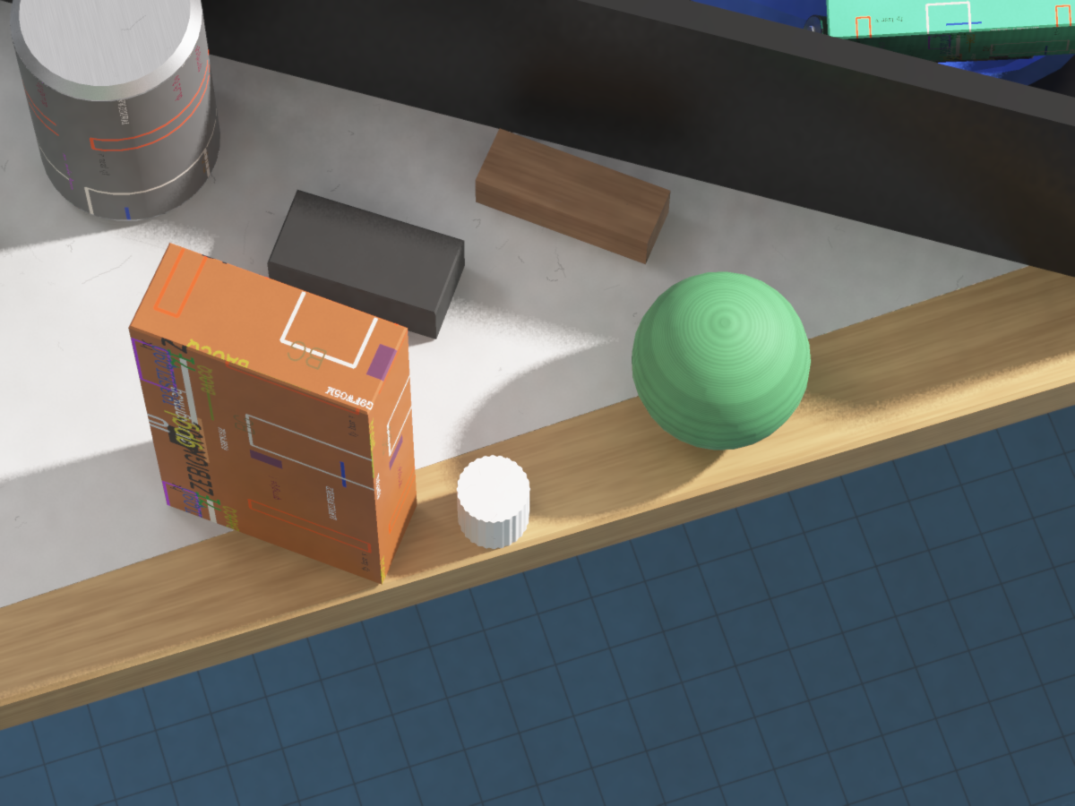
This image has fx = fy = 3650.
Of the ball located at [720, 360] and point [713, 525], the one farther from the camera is point [713, 525].
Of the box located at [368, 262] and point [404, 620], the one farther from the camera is point [404, 620].
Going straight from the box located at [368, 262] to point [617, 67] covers 13 cm.
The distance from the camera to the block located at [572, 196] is 148 cm.
